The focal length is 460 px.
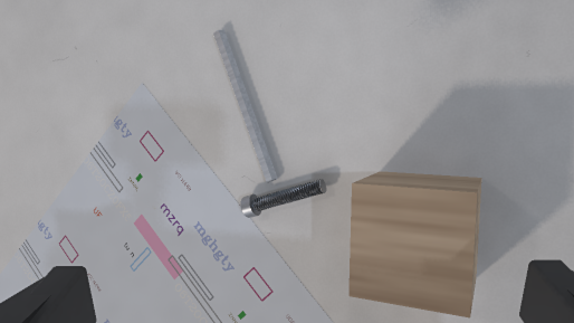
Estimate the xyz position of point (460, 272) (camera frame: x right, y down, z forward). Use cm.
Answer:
(4.9, 3.1, 12.8)

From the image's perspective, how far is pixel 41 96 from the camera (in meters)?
0.247

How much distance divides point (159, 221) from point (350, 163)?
0.328ft

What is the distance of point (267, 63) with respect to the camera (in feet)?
0.618

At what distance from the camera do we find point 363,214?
0.455ft

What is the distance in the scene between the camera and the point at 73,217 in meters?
0.245

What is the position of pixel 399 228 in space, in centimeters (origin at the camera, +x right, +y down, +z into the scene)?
(3.3, 2.0, 13.4)

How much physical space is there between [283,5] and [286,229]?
0.092 m

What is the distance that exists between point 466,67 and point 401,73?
2.2 centimetres

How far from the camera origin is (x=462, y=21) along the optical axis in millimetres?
155

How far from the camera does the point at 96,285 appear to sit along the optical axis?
0.241 meters

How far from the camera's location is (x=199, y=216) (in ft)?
0.687

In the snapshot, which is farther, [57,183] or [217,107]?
[57,183]

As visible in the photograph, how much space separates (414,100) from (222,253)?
0.107m

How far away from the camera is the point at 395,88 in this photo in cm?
16.7
